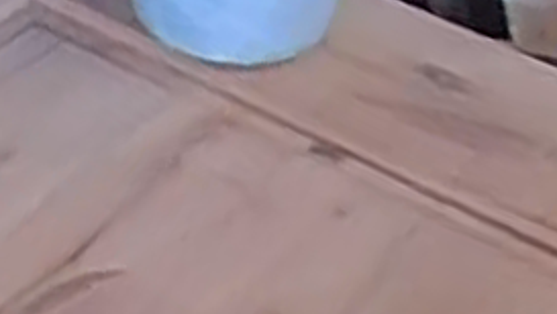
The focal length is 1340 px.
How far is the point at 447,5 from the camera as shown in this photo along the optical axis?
1.46 metres

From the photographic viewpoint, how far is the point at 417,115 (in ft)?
3.56

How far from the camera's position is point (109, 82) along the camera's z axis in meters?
1.06

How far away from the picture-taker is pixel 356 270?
93.9 cm

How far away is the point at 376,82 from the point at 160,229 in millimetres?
262

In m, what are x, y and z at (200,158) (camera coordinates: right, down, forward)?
(-0.060, 0.001, 1.039)

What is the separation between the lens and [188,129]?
1.06 m

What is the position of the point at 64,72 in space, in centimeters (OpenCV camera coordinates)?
(-16.8, -6.6, 104.0)

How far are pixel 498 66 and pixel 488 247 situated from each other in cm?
22.8

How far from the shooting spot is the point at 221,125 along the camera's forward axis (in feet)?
3.52

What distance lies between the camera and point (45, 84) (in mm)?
1021

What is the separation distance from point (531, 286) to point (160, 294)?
0.905ft

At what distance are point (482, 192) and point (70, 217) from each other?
1.048 ft

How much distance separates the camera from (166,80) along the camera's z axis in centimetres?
109.7

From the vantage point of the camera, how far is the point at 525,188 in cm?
104.3

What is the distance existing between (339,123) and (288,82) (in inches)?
2.10

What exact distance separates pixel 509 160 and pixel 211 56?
0.25 meters

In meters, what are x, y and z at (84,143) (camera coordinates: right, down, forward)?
(-0.147, -0.010, 1.004)
